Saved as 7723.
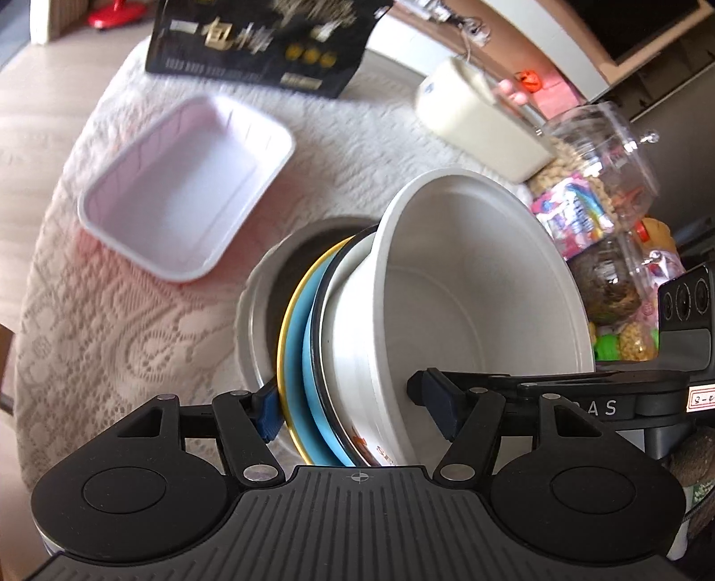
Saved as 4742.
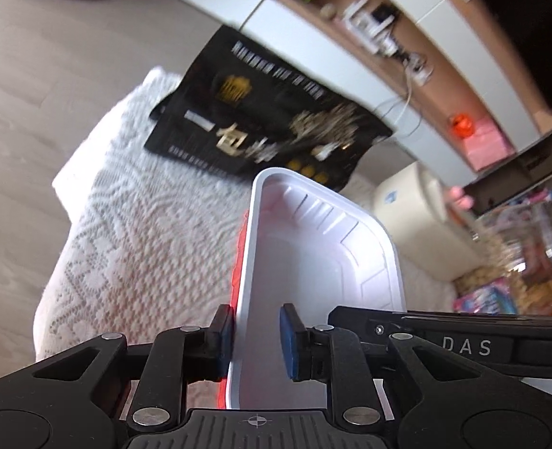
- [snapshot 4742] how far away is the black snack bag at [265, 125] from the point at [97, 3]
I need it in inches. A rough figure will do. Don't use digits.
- Forty-four inches.
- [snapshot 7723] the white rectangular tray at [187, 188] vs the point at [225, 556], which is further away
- The white rectangular tray at [187, 188].
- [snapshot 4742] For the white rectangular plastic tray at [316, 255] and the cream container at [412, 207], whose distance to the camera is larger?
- The cream container.
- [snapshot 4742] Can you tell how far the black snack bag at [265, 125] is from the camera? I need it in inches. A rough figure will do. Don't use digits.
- Fourteen inches.
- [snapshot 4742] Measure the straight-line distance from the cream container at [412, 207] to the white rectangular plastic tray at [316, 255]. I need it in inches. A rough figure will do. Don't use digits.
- Thirteen inches.
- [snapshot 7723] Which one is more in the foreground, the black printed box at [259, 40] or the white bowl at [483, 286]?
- The white bowl.
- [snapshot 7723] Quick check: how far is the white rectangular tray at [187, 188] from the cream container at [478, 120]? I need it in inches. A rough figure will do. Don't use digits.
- Fifteen inches.
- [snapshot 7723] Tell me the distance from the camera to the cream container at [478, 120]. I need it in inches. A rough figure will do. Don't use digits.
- Sixteen inches.
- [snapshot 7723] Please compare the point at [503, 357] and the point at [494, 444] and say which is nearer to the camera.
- The point at [494, 444].
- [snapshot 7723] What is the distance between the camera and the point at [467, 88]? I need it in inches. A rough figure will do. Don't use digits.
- Fifteen inches.
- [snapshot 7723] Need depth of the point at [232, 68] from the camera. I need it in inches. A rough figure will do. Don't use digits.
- Eleven inches.
